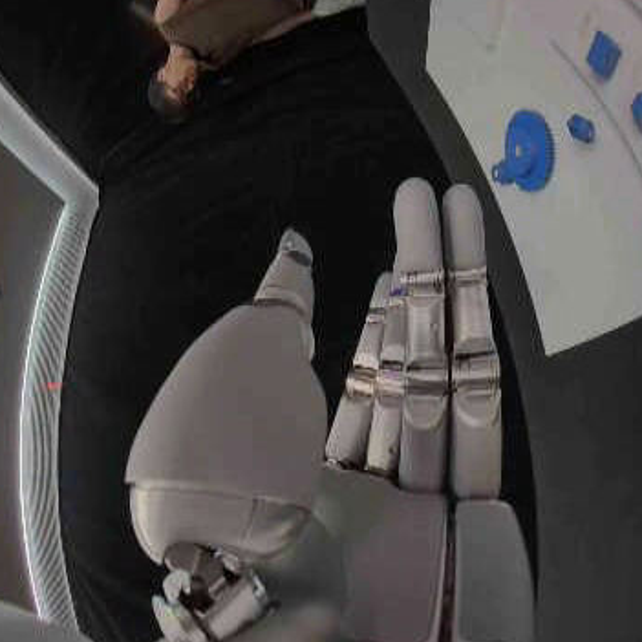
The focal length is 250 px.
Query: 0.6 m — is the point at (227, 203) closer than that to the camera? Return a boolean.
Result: False
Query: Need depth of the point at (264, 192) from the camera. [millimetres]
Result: About 921 mm from the camera.
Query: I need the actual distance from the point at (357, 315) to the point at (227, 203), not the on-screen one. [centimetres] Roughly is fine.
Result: I'd say 65 cm.
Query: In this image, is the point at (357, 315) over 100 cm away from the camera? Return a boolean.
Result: False
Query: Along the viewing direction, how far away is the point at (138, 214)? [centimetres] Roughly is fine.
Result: It's 109 cm away.
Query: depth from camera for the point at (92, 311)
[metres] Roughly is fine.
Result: It's about 1.00 m away.
